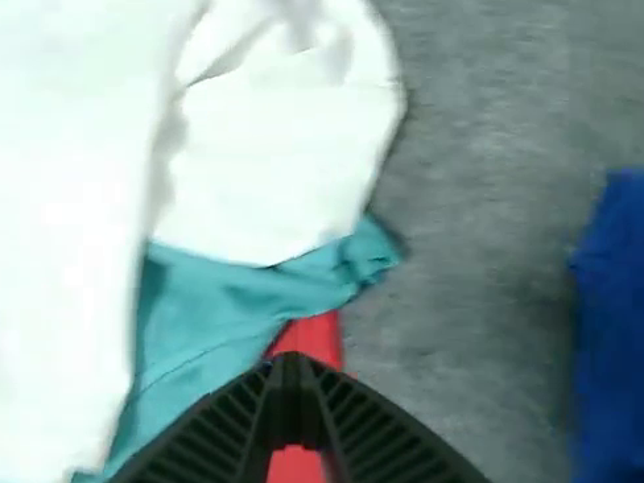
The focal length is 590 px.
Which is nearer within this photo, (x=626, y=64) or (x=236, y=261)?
(x=236, y=261)

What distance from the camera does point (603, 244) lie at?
0.795ft

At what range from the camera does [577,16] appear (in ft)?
0.925

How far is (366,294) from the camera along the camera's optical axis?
262 millimetres

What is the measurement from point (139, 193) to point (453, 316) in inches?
5.52

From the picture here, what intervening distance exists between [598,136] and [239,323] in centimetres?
17.8

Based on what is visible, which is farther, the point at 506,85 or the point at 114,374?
the point at 506,85

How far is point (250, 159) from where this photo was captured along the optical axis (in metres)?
0.254

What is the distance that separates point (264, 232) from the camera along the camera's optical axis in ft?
0.808

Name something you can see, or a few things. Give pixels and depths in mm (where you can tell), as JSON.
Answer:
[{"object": "crumpled white cloth shirt", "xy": [114, 122], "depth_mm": 244}, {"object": "teal shirt", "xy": [230, 305], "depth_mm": 251}, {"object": "red shirt", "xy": [305, 342]}]

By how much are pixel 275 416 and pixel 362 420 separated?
2.0 centimetres

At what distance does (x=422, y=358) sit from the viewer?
25.2 centimetres

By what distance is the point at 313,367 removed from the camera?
0.405 feet

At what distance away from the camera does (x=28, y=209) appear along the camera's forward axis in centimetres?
24.9

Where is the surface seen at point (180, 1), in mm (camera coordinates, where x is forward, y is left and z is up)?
(262, 61, 102)

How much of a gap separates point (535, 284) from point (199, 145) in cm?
15.4

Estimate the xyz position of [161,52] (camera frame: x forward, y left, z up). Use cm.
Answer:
(25.1, 6.6, 7.8)
